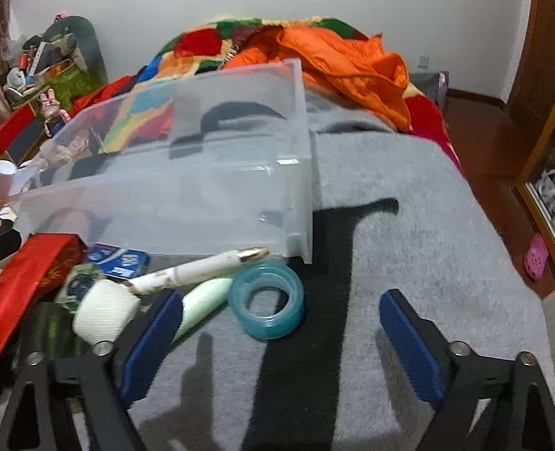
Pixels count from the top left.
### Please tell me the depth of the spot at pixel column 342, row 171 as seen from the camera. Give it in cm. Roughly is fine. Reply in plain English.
The distance from the camera to the spot at pixel column 342, row 171 is 21 cm.

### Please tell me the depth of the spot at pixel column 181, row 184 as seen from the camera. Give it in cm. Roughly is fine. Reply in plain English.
The distance from the camera to the spot at pixel column 181, row 184 is 12 cm.

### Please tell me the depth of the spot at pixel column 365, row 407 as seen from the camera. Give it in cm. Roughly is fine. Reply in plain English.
The distance from the camera to the spot at pixel column 365, row 407 is 11 cm.

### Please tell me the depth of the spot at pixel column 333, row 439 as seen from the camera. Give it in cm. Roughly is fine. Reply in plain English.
The distance from the camera to the spot at pixel column 333, row 439 is 10 cm.

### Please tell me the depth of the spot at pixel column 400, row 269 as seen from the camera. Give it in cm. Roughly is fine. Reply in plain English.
The distance from the camera to the spot at pixel column 400, row 269 is 15 cm.

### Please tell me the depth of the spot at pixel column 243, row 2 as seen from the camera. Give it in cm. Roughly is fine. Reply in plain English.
The distance from the camera to the spot at pixel column 243, row 2 is 118 cm.

